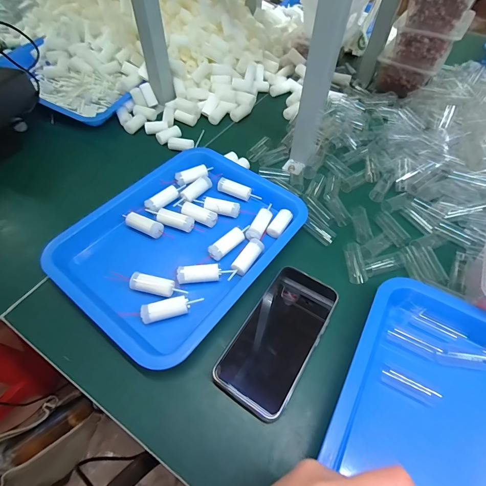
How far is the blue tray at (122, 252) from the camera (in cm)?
38.0
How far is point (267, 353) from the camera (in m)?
0.31
